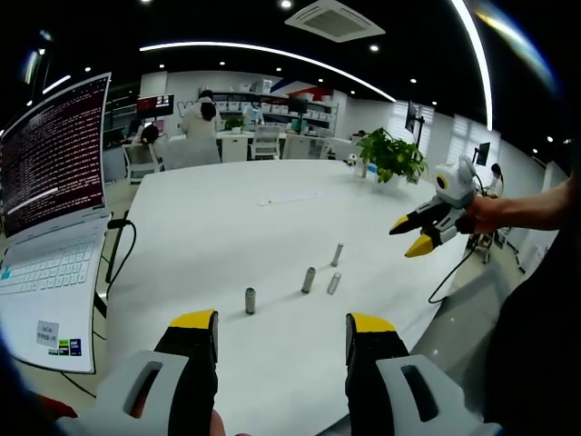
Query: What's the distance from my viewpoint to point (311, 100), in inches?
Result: 209.8 inches
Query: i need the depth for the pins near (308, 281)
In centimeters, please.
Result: 32.1 centimeters
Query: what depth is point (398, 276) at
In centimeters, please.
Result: 39.1 centimeters
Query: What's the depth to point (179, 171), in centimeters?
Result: 92.0 centimeters
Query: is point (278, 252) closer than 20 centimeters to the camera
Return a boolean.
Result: False
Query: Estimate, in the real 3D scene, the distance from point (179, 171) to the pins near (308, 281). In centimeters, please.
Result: 96.0 centimeters
